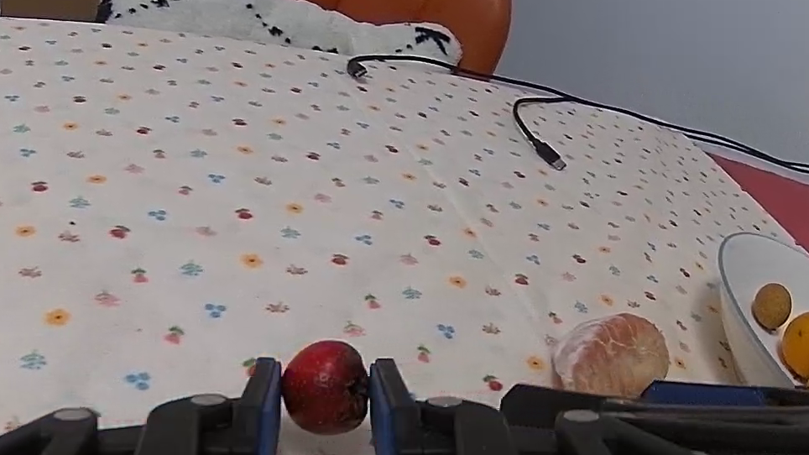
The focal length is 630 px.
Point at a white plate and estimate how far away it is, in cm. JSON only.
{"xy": [752, 261], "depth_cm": 31.7}
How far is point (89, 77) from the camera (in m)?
0.339
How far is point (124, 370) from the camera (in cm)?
18.2
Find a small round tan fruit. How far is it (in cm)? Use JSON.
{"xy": [770, 307], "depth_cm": 29.7}
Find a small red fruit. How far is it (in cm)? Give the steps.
Pixel: (327, 375)
Edges: (325, 341), (325, 434)
Apparent span = 434 - 341 = 93 px
True span: about 2.4 cm
Distance from the camera = focal length * true span / apparent span = 630 * 2.4 / 93 = 16.3 cm
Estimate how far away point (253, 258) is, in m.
0.245
